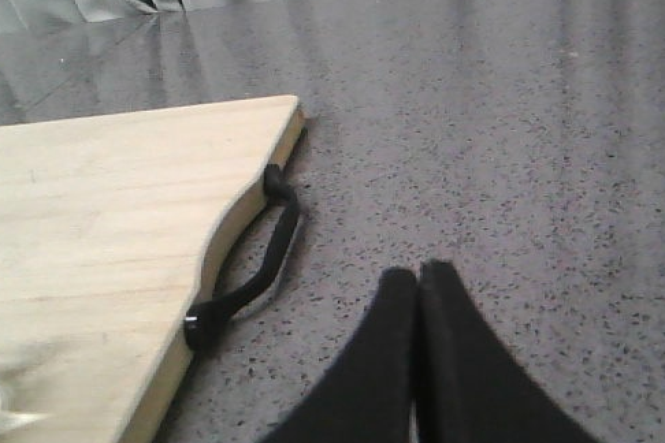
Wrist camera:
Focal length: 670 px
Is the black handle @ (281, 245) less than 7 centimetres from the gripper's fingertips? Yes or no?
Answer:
No.
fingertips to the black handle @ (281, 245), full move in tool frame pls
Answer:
Left: 5.6 centimetres, down: 6.6 centimetres, forward: 13.8 centimetres.
